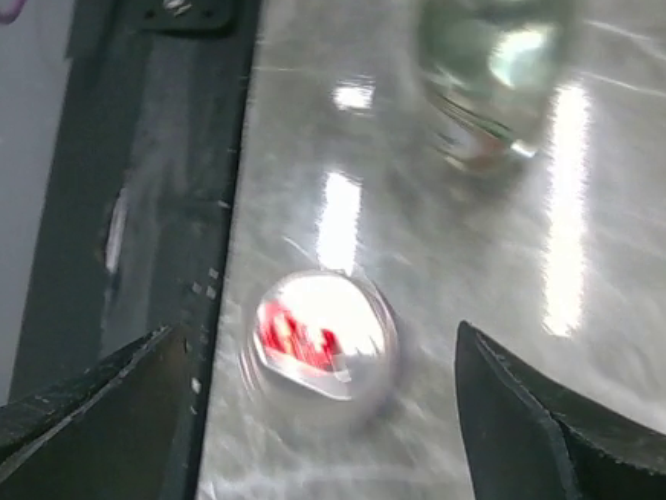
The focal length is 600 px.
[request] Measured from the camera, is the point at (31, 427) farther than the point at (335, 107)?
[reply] no
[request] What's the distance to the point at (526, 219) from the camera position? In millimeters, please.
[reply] About 317mm.
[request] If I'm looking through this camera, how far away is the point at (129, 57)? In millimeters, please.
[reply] Maybe 385mm.
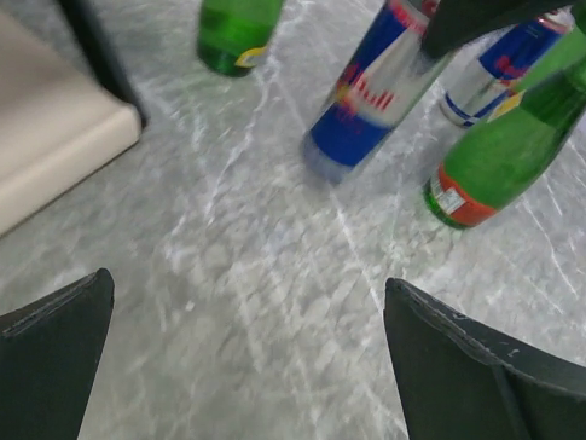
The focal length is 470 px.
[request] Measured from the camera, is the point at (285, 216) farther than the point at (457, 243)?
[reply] no
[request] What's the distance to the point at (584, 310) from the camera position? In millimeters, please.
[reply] About 438mm.
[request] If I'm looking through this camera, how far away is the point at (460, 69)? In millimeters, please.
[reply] Maybe 615mm.
